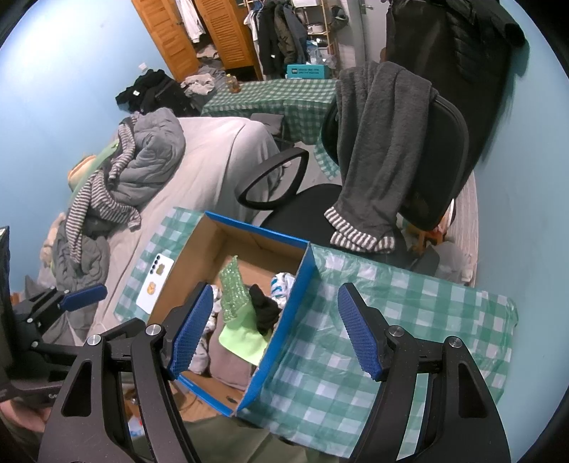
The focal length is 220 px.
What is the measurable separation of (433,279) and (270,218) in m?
0.557

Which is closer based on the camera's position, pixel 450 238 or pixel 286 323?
pixel 286 323

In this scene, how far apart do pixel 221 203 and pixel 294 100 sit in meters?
0.889

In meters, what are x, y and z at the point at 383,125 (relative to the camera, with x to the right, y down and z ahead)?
(0.253, -0.266, 0.473)

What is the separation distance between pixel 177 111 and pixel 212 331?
1927 millimetres

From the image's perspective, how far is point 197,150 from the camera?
1130 millimetres

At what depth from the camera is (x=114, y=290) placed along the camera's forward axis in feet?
2.680

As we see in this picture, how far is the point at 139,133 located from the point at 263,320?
4.133 feet

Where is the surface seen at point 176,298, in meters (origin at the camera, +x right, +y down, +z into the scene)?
(-0.216, 0.136, 0.390)

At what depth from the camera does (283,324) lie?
313 millimetres

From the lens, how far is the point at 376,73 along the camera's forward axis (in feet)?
1.331

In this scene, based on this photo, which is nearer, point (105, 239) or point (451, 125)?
point (451, 125)

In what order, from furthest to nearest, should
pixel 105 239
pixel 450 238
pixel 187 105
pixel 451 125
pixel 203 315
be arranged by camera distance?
pixel 187 105, pixel 105 239, pixel 450 238, pixel 451 125, pixel 203 315

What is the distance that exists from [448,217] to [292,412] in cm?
86.3

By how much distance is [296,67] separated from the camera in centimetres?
155.3

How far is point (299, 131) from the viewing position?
5.007 feet

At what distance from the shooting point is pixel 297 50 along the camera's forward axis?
1.444 meters

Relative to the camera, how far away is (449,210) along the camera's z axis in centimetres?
70.7

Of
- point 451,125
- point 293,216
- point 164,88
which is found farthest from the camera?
point 164,88

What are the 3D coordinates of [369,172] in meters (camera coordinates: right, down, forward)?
(0.247, -0.170, 0.593)

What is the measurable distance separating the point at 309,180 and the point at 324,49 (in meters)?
1.316

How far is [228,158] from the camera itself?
1.055 metres

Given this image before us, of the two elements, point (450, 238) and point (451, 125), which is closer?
point (451, 125)
